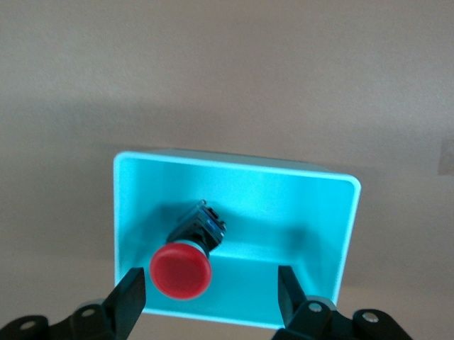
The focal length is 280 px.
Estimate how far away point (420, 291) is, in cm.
24.3
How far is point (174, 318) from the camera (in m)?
0.27
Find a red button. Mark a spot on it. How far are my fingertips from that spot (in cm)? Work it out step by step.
Where the fingertips would meet: pixel (211, 276), depth ≈ 16.4 cm
Red button: pixel (180, 268), depth ≈ 16.1 cm
Ahead = object depth - fingertip depth = 16.1 - 16.4 = -0.3 cm
Right of the fingertips ≈ -1.8 cm
Down from the fingertips ≈ -0.6 cm
Distance = sqrt(ahead^2 + right^2 + down^2) = sqrt((-0.3)^2 + (-1.8)^2 + (-0.6)^2) = 1.9 cm
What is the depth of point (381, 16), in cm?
19.6
